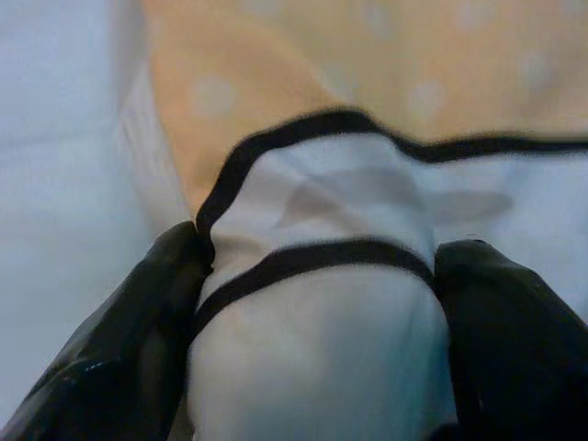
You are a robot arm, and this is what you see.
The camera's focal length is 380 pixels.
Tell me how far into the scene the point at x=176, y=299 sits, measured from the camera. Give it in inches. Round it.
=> ~3 inches
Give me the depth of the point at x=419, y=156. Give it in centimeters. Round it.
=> ~9 centimeters
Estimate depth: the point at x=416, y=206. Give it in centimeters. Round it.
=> ~8 centimeters
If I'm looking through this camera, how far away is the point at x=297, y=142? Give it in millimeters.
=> ~78 millimeters
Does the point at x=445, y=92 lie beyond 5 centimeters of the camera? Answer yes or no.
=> yes
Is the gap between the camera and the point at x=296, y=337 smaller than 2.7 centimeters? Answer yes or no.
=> no
